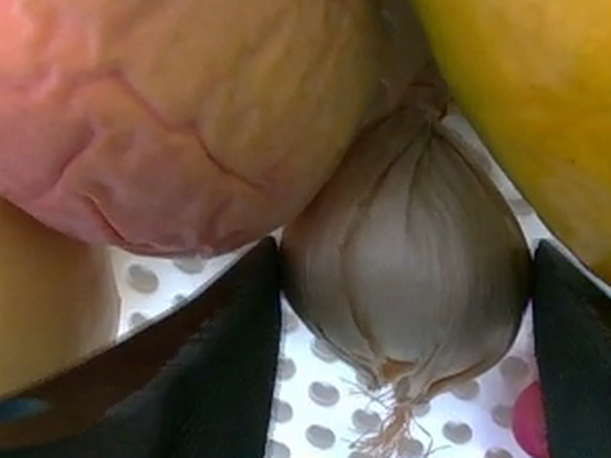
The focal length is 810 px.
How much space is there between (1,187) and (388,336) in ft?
0.189

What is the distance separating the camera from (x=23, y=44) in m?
0.095

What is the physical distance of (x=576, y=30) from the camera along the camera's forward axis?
8.1cm

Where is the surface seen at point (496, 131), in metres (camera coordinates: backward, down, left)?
(-0.094, -0.012, -0.023)

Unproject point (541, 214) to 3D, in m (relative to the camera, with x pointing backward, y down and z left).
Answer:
(-0.097, -0.002, -0.029)

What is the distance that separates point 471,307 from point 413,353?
0.037 feet

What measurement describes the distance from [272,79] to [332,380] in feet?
0.305

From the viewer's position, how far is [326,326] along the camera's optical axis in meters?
0.130

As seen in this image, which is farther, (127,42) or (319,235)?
(319,235)

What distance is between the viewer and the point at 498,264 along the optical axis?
124 mm

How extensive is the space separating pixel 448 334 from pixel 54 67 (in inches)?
2.60

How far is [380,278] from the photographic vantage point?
12.1 cm

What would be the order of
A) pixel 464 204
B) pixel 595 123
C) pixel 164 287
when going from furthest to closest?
pixel 164 287 > pixel 464 204 > pixel 595 123

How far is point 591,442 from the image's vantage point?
0.079m

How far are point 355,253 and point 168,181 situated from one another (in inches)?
1.29

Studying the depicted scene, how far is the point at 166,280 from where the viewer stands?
178mm

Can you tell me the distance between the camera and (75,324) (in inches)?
5.19

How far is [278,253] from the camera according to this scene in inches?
5.36

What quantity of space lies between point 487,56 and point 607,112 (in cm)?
1.5

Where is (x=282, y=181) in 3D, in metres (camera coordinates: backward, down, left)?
(-0.108, -0.006, 0.003)

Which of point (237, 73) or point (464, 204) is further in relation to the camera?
point (464, 204)

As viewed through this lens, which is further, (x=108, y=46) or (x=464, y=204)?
(x=464, y=204)

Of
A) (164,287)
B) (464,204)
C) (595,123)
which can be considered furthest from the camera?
(164,287)
